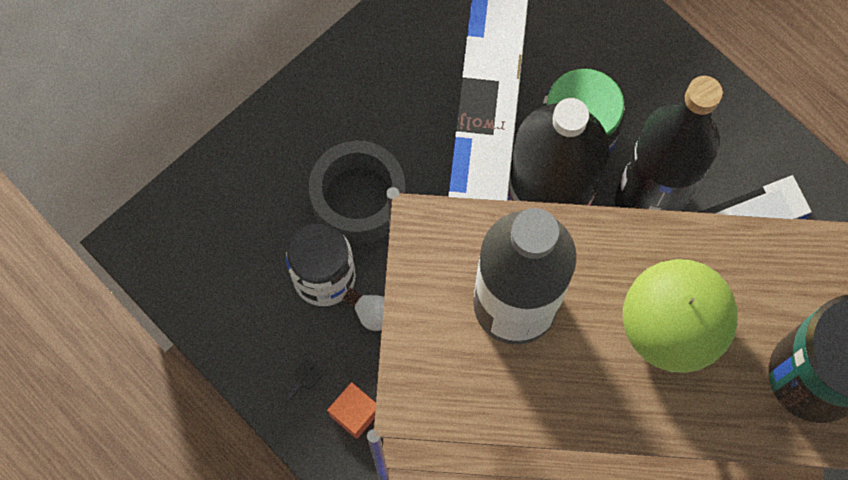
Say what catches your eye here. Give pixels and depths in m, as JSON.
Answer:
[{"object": "cube", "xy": [353, 410], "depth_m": 1.338}]

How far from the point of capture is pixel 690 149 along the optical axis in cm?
122.8

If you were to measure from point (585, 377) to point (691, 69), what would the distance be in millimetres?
609

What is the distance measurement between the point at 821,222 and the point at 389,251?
0.34 meters

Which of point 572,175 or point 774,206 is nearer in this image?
point 572,175

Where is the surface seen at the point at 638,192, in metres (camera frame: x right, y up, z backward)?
(0.221, 0.049, -1.343)

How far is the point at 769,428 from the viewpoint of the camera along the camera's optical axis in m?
0.98

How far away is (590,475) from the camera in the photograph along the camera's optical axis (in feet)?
3.81

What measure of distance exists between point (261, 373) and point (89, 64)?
0.37 meters

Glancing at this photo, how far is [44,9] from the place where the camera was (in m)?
1.21

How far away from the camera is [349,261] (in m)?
1.34

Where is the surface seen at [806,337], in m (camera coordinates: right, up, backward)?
(0.263, -0.067, -0.895)

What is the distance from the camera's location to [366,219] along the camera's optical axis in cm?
138.8

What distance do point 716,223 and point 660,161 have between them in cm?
23.0

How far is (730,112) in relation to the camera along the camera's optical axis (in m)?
1.48

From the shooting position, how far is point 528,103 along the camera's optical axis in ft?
4.85

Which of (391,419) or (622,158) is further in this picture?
(622,158)
